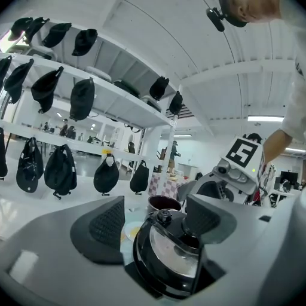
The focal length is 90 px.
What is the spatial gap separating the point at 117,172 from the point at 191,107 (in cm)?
266.1

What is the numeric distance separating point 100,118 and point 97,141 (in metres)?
1.354

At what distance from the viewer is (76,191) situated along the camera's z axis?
57.1 centimetres

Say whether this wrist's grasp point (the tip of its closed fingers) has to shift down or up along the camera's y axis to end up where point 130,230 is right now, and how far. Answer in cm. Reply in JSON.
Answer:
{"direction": "down", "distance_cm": 33.5}

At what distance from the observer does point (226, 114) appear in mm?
2288

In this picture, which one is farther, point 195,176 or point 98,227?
point 195,176

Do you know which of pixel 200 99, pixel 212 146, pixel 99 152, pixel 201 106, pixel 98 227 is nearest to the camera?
pixel 98 227

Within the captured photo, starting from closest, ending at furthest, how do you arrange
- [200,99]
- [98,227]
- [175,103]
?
[98,227] → [175,103] → [200,99]

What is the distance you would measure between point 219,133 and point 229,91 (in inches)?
106.86

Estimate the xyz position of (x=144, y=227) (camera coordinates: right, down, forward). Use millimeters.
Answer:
(-22, 183, 185)

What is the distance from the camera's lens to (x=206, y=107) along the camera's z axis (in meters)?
2.411

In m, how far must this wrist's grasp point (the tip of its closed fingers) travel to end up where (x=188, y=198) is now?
0.037

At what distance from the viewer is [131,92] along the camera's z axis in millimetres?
769

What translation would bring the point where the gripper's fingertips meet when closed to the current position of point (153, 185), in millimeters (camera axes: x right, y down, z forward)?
(-6, 479, 1338)

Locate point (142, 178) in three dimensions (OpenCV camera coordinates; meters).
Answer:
(-0.079, 0.192, 0.666)

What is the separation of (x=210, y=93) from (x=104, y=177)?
2.740 metres

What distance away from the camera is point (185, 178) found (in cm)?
161.0

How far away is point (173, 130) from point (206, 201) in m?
0.933

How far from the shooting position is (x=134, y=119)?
105.3 centimetres

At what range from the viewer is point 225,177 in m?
0.156

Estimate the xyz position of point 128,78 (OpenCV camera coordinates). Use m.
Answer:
(-0.298, -0.887, 0.864)

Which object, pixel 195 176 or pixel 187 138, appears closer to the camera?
pixel 195 176

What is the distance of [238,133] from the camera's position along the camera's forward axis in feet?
10.022

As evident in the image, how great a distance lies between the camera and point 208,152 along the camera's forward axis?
3.958 metres

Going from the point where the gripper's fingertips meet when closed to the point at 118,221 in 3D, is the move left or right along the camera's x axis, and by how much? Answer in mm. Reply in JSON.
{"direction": "left", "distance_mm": 44}

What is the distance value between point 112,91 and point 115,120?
2.289ft

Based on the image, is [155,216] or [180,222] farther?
[155,216]
